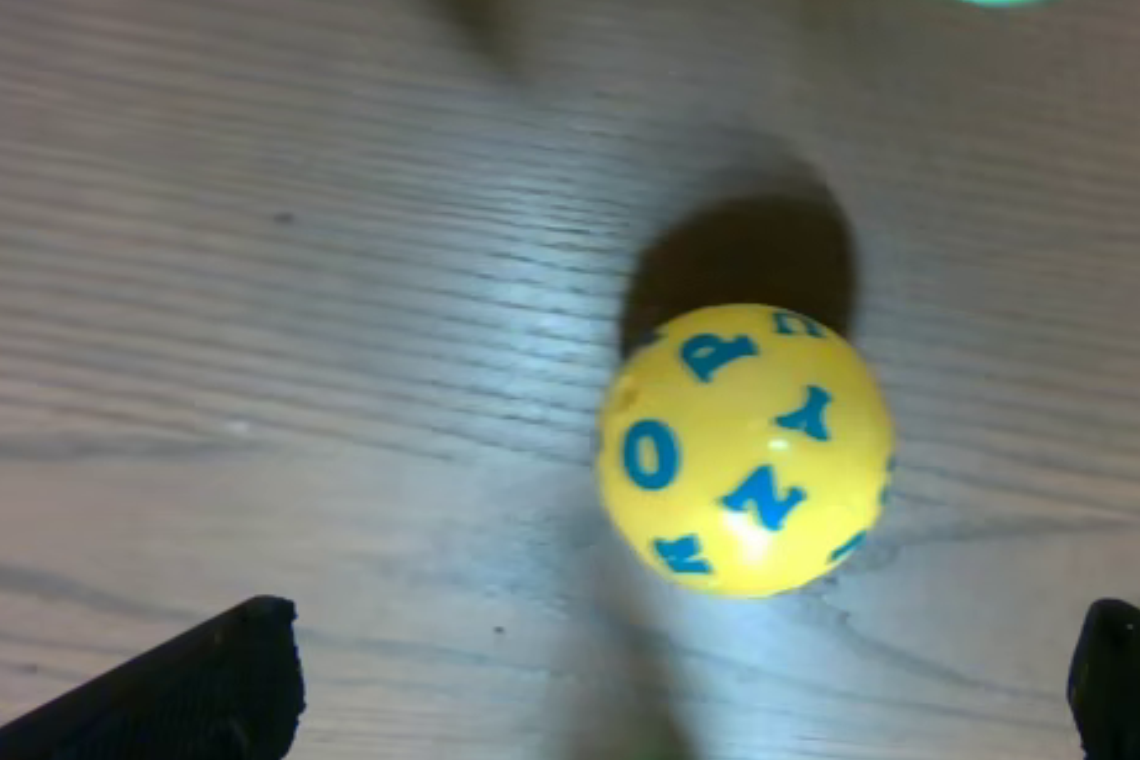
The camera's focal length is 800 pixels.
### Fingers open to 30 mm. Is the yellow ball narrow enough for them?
No

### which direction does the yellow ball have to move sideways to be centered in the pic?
Left

